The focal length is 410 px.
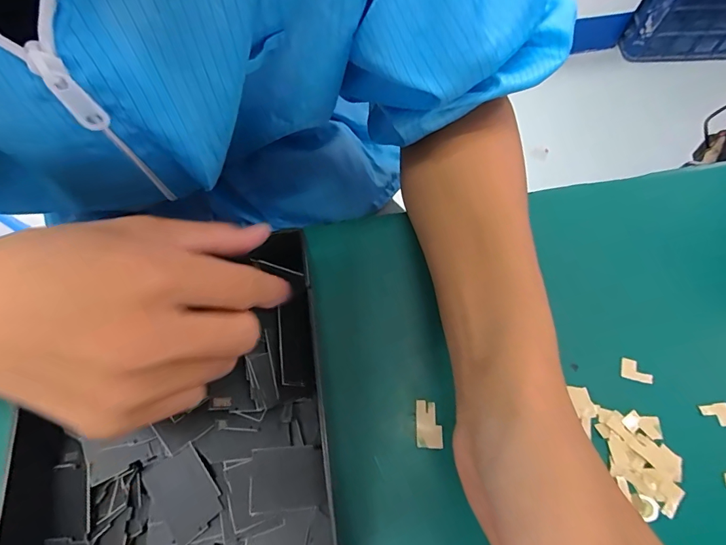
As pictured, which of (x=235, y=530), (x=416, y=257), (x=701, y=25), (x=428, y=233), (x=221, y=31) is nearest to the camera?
(x=221, y=31)

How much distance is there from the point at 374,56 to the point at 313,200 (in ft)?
0.538

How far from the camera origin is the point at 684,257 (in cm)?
60.9

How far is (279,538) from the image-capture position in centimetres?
21.0

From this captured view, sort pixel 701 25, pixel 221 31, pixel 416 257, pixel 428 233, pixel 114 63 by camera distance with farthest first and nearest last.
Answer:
1. pixel 701 25
2. pixel 416 257
3. pixel 428 233
4. pixel 221 31
5. pixel 114 63

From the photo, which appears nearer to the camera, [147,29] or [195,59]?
[147,29]

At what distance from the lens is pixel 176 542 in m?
0.209

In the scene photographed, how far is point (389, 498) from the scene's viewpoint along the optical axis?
0.239 metres

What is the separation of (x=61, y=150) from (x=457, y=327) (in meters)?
0.207

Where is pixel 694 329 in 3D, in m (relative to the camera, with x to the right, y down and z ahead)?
(0.503, 0.086, 0.615)

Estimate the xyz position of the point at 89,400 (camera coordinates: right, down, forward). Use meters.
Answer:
(-0.109, 0.051, 0.165)

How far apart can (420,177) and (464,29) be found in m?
0.099

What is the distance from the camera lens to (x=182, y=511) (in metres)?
0.215

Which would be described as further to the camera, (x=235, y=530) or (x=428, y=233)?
(x=428, y=233)

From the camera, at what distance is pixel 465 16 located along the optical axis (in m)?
0.190

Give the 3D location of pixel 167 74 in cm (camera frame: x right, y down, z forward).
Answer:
(-8.5, -8.6, 17.8)

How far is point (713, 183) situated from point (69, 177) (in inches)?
27.78

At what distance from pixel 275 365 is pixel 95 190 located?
139 millimetres

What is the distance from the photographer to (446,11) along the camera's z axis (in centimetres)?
18.9

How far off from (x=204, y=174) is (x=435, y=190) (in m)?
0.140

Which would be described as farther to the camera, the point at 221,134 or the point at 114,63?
the point at 221,134

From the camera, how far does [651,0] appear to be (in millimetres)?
1186

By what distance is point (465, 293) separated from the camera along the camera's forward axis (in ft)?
0.697
